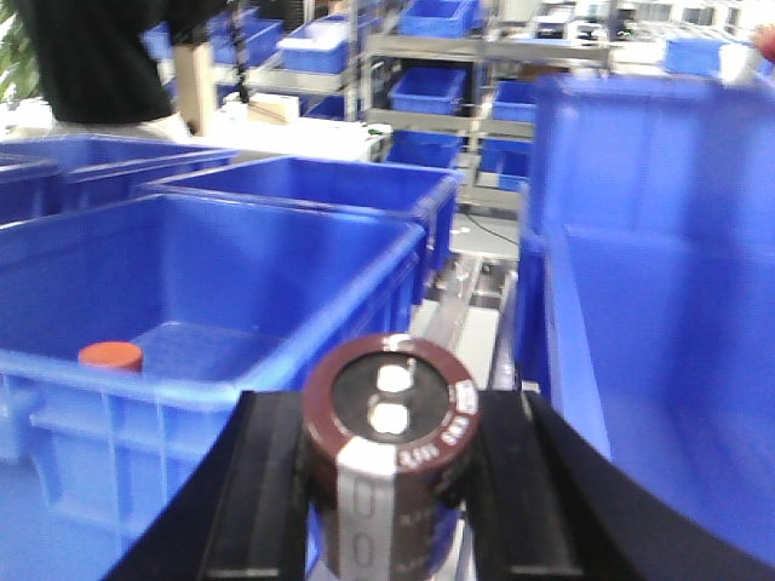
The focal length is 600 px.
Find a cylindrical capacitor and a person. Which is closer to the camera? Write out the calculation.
Cylindrical capacitor: pixel (390, 442), depth: about 9.1 cm
Person: pixel (97, 55), depth: about 152.3 cm
Comparison: 9.1 < 152.3
Answer: cylindrical capacitor
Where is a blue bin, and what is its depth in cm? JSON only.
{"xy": [219, 272], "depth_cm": 70.1}
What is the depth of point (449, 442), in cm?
8.9
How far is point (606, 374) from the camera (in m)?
0.624
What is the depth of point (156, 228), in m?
0.688
